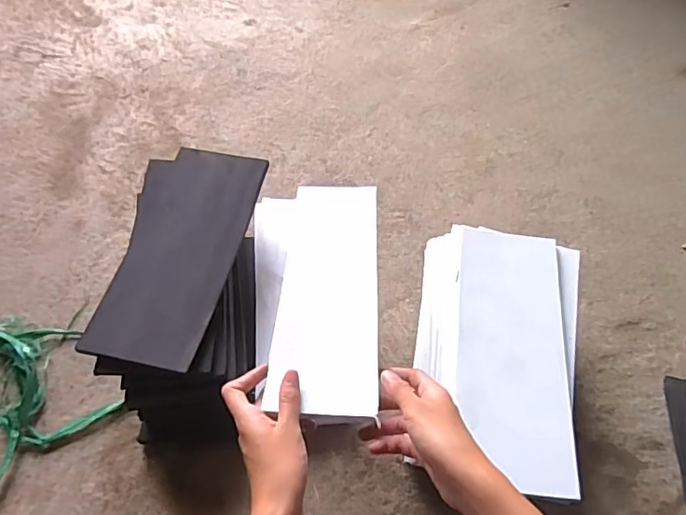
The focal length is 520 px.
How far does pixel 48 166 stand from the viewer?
0.829 m

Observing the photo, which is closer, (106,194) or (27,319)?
(27,319)

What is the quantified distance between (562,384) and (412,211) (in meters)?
0.362

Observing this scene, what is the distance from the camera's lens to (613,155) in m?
0.892

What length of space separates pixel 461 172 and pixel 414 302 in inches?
10.31

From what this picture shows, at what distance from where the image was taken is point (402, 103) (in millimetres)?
941

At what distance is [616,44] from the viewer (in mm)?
1078

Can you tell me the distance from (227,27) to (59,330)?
66.6cm

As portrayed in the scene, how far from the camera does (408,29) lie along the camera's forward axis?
107.1cm

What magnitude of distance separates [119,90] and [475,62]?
0.674m

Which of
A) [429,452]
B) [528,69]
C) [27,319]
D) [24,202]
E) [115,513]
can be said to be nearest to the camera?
[429,452]

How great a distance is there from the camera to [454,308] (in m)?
0.578

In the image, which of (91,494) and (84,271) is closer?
(91,494)

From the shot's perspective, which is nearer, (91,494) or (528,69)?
(91,494)

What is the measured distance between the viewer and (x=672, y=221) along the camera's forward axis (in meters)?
0.831

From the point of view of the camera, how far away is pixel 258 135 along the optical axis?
2.889ft

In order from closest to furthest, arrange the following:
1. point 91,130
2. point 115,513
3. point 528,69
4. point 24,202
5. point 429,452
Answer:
point 429,452, point 115,513, point 24,202, point 91,130, point 528,69

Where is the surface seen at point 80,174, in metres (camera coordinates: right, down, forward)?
(-0.418, -0.132, 0.826)

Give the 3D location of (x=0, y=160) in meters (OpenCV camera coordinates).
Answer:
(-0.548, -0.156, 0.828)

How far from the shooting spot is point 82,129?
34.54 inches

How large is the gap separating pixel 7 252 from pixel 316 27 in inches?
27.63

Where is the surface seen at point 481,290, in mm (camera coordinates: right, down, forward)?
(155, 37, 579)

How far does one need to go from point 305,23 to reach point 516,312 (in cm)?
77.2
